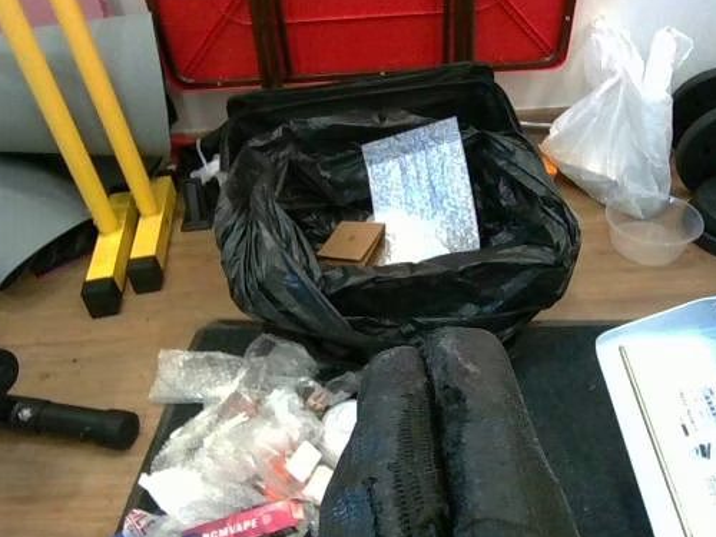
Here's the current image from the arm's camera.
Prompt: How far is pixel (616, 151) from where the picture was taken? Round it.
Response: Approximately 1.15 m

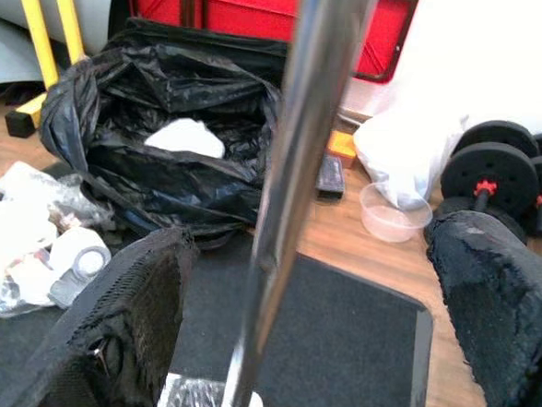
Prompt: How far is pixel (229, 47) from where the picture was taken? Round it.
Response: Approximately 0.89 m

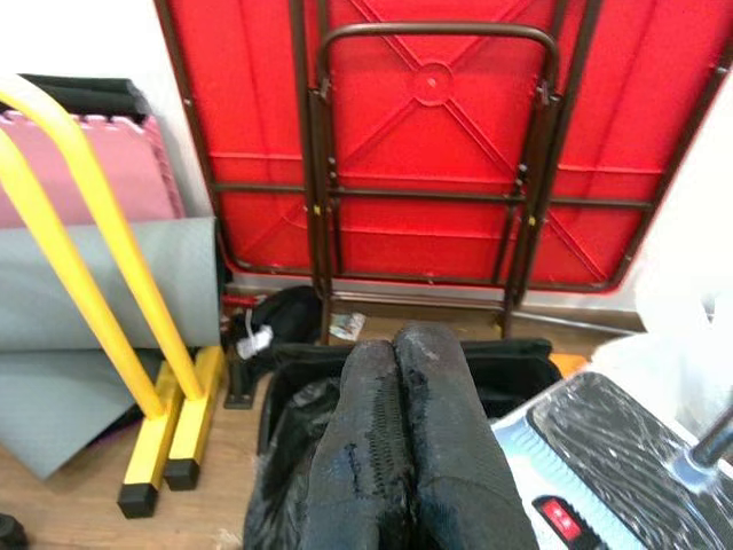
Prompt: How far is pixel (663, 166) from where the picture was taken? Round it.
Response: Approximately 0.83 m

